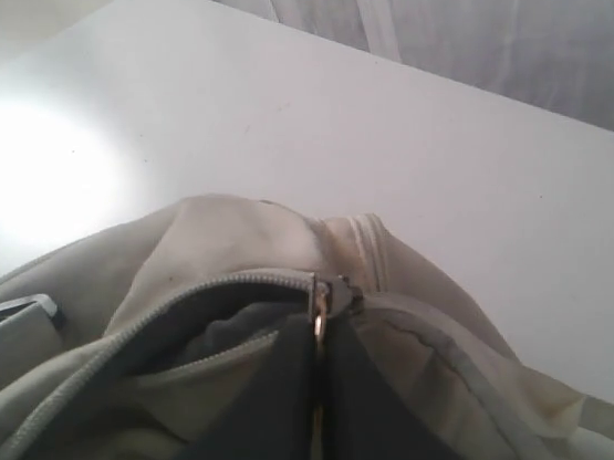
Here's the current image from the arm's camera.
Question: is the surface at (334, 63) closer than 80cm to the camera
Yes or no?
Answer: Yes.

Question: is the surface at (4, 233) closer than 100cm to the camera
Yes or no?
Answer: Yes.

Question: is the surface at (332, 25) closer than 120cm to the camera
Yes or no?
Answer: Yes.

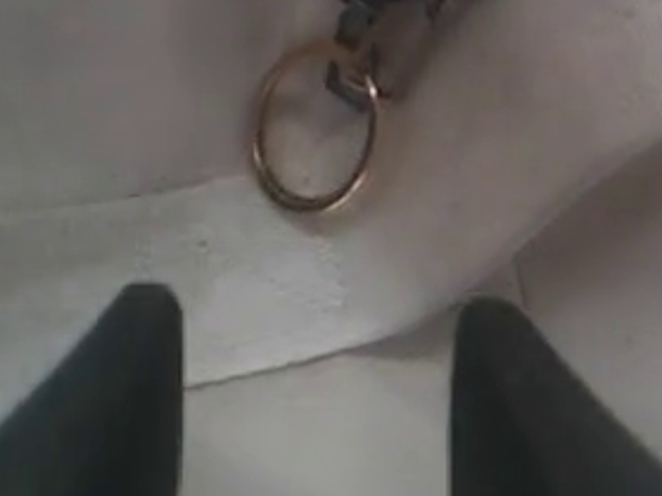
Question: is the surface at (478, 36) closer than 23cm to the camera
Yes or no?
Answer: Yes.

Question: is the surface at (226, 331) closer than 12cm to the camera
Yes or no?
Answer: No.

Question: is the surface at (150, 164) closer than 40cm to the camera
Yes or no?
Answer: Yes.

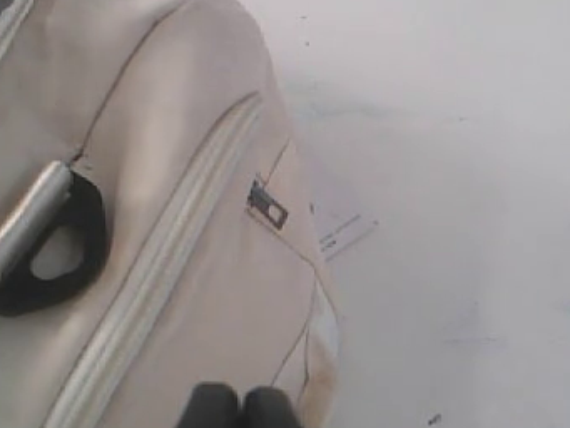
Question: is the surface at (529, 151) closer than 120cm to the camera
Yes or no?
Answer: Yes.

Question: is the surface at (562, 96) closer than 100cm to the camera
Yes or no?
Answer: Yes.

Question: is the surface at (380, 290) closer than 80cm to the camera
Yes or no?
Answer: Yes.

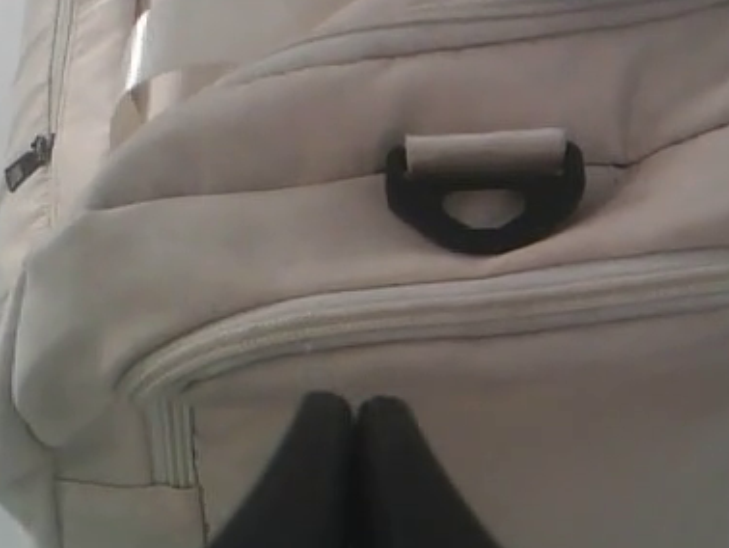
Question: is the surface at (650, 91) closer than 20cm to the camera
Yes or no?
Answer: No.

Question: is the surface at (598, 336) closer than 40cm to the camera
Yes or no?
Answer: Yes.

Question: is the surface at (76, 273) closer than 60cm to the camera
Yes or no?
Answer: Yes.

